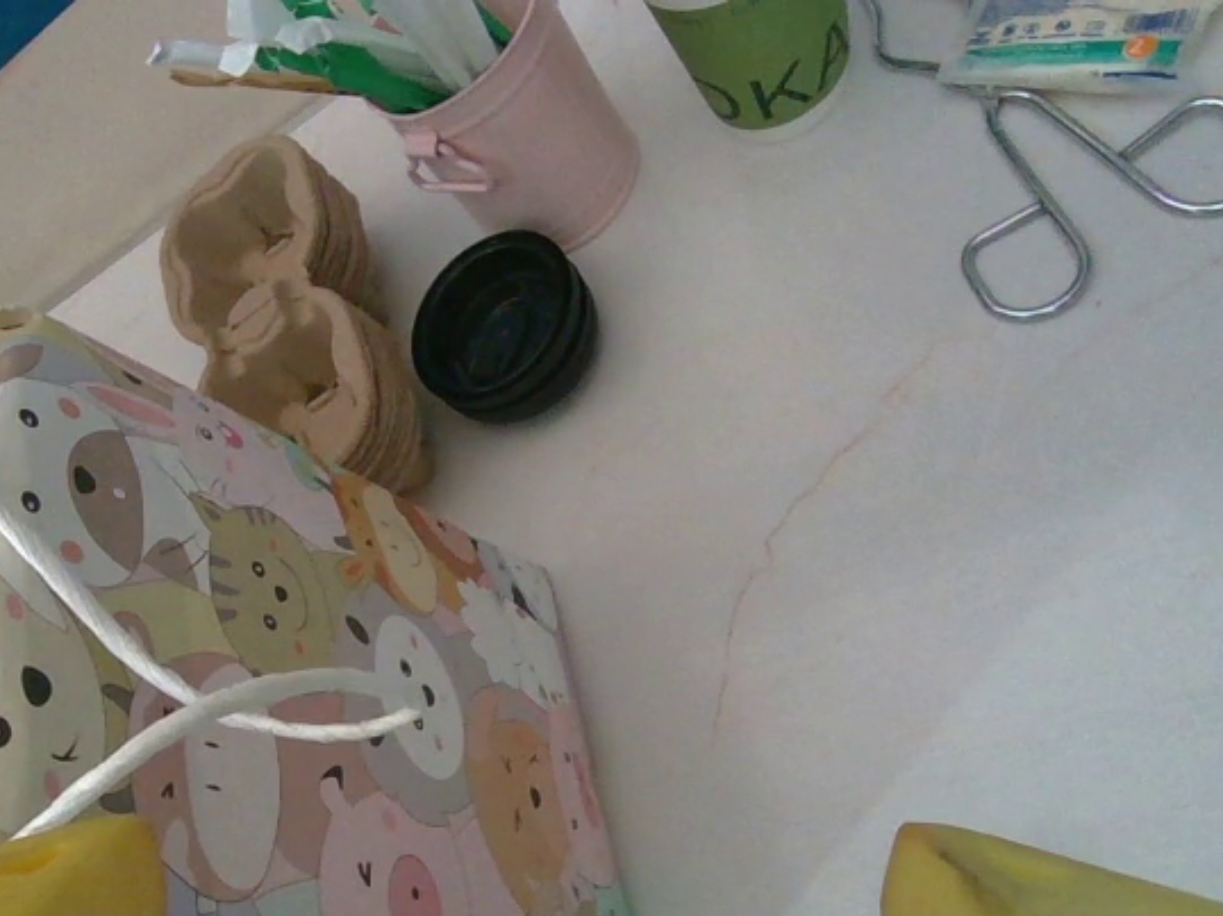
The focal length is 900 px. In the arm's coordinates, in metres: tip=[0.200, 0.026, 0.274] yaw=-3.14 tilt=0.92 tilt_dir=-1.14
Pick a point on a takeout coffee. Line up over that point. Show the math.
Takeout coffee: pixel (758, 55)
Where the gripper would land: (881, 863)
Gap right in the image ≈ -0.001 m
Gap up in the image ≈ 0.315 m
Image right, in the arm's axes = (cos(yaw), sin(yaw)) = (cos(-3.14), sin(-3.14)) = (-1.000, -0.002)
Image up, in the arm's axes = (-sin(yaw), cos(yaw)) = (0.002, -1.000)
Move = gap right × image right + gap up × image up = -0.001 × (-1.000, -0.002) + 0.315 × (0.002, -1.000) = (0.002, -0.315) m
New position = tip + move = (0.200, 0.026) + (0.002, -0.315) = (0.202, -0.289) m
Length of the move = √(0.002² + (-0.315)²) = 0.315 m
Lined up already (within 0.02 m)? 0.315 ≥ 0.02, so no
